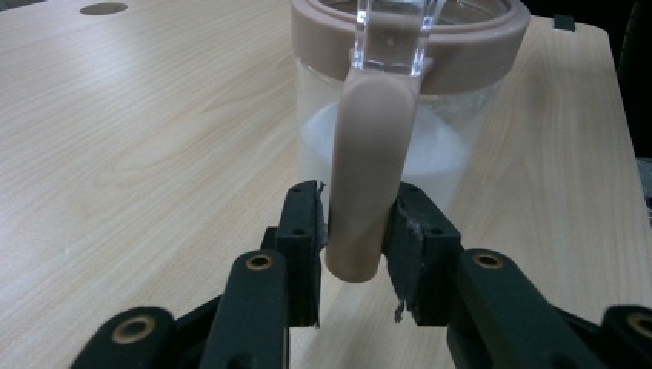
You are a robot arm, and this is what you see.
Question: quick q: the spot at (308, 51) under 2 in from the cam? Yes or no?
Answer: No.

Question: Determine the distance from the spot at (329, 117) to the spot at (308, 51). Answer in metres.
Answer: 0.023 m.

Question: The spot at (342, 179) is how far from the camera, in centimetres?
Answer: 7.6 cm.

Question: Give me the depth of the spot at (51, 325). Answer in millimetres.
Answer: 121 mm.

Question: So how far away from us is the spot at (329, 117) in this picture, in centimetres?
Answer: 11.8 cm.

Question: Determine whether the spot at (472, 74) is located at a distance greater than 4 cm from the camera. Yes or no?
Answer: Yes.

